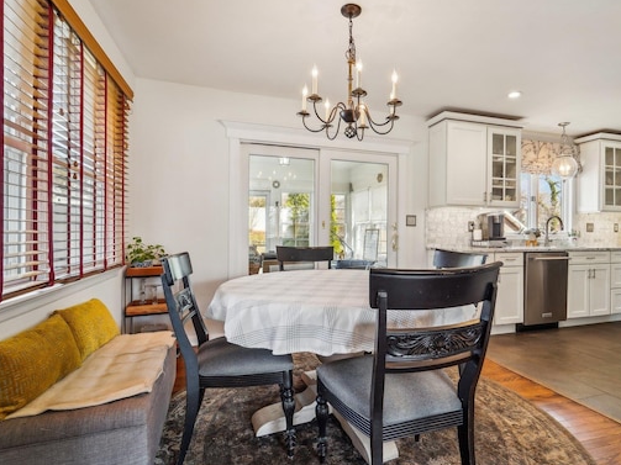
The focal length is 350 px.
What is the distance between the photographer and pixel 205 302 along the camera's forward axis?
3.50 metres

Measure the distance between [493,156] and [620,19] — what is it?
6.29 feet

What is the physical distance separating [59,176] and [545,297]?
432 cm

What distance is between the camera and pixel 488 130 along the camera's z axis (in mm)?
3866

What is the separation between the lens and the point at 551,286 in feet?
12.0

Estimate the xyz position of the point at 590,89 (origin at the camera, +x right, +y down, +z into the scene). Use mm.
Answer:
(2663, -1360, 3091)

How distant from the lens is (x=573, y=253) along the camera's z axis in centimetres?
377

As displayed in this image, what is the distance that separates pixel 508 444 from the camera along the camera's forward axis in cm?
169

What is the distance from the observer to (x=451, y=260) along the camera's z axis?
86.6 inches

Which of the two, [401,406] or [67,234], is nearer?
[401,406]

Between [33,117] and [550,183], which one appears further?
[550,183]

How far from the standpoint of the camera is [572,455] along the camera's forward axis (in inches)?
62.4

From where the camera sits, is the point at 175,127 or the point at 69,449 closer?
the point at 69,449

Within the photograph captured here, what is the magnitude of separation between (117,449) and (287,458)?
709 millimetres

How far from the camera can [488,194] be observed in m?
3.88

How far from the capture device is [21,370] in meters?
1.39

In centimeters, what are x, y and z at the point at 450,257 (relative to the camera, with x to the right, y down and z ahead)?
(92, 16, 223)

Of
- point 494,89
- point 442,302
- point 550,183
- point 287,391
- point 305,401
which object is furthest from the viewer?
point 550,183

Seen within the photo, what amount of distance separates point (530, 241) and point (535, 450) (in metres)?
3.35

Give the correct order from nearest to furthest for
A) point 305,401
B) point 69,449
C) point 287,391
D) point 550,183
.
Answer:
point 69,449, point 287,391, point 305,401, point 550,183

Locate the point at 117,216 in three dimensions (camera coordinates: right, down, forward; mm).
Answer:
(-1507, -130, 2947)

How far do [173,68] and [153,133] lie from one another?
616 millimetres

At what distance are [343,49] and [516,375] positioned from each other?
9.08ft
